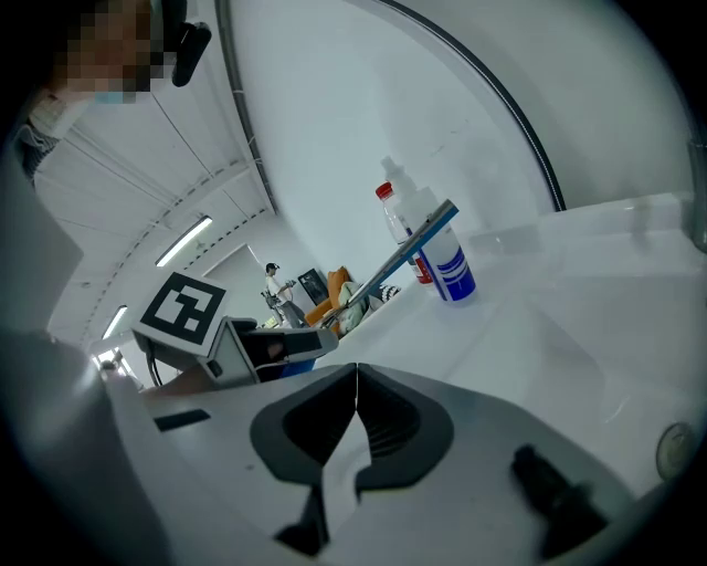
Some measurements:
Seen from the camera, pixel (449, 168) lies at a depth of 28.0 centimeters.
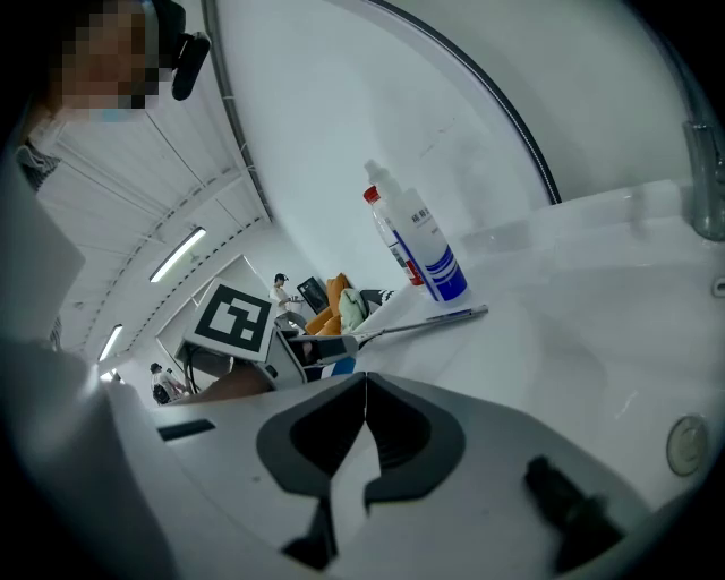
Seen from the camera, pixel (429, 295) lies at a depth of 29.8 centimeters.
